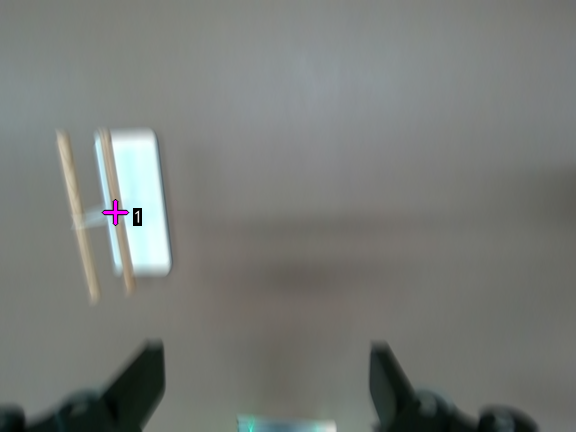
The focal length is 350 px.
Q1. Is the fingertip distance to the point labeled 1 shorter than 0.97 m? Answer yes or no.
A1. yes

